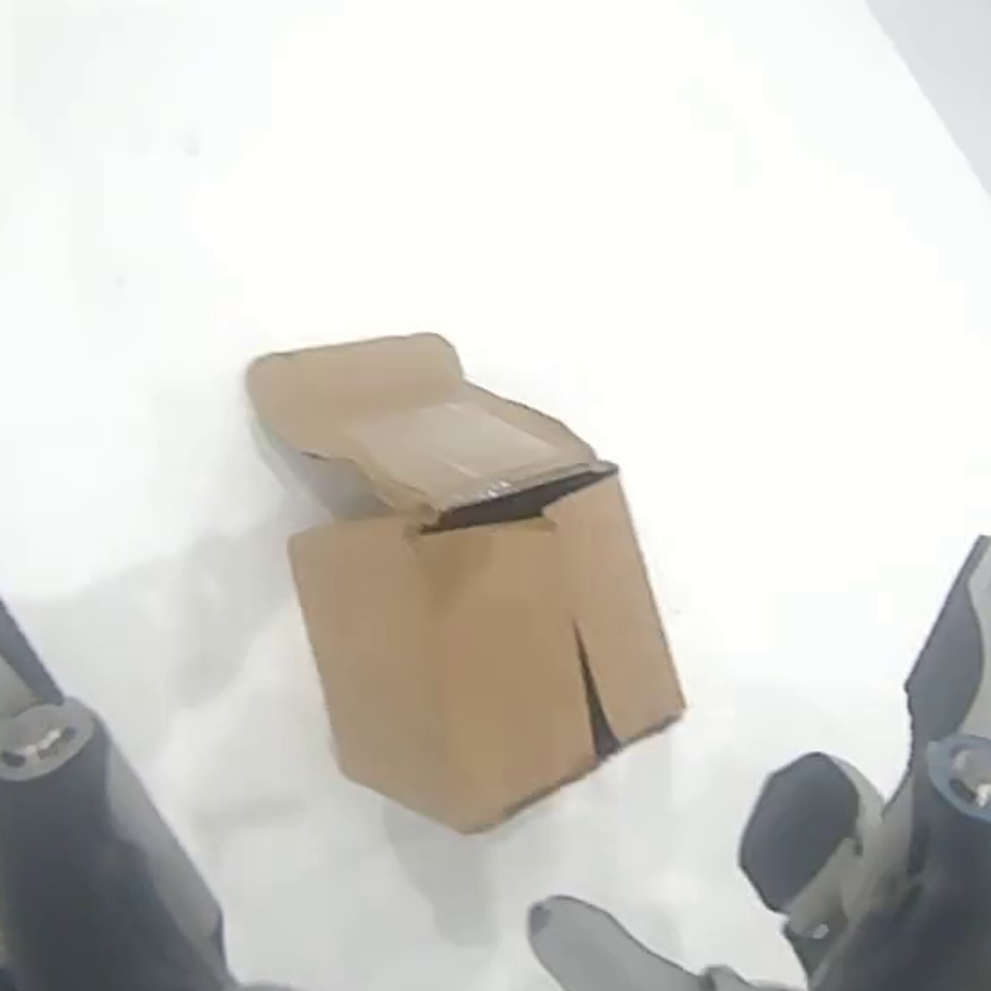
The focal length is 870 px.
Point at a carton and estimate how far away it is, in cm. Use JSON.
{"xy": [480, 653], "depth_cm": 22.1}
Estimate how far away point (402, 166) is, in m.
0.316
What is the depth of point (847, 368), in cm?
45.4
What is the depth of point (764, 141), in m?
0.429
